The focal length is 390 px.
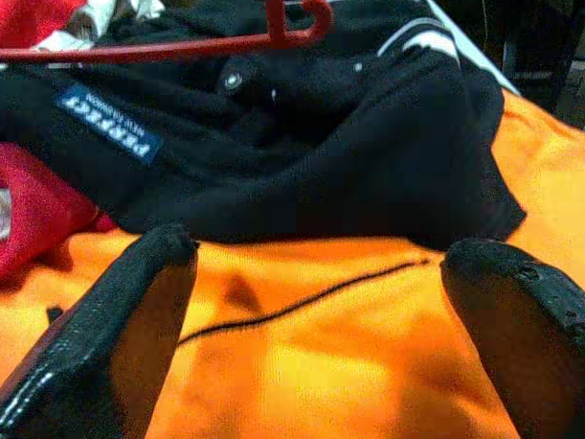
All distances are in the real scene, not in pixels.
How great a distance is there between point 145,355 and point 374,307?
0.067m

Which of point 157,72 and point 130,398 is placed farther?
point 157,72

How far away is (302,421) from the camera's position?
0.333ft

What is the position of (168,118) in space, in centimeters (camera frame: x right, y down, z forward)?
(-6.0, -4.9, 18.7)

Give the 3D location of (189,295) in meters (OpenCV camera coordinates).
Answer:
(-0.027, 0.020, 0.100)

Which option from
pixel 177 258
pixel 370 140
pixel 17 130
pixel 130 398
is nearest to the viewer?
pixel 130 398

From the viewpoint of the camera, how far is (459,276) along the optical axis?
0.095 meters

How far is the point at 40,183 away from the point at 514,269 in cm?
18.8

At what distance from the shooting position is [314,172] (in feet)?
0.432

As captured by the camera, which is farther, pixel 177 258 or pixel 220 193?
pixel 220 193

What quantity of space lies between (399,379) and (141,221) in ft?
0.419

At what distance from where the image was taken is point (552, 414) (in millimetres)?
67

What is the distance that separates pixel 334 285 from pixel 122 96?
5.67 inches

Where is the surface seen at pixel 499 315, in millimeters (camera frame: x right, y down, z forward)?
(43, 20, 80)

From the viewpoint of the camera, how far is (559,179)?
0.578ft

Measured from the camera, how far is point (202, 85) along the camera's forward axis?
213 mm

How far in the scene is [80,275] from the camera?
0.169 meters

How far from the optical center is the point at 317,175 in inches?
5.20

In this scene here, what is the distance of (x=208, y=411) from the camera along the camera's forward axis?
10.7cm

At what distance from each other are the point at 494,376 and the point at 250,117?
0.154m

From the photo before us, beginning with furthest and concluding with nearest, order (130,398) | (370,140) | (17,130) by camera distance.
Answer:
1. (17,130)
2. (370,140)
3. (130,398)

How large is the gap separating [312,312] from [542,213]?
108 millimetres

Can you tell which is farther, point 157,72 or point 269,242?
point 157,72
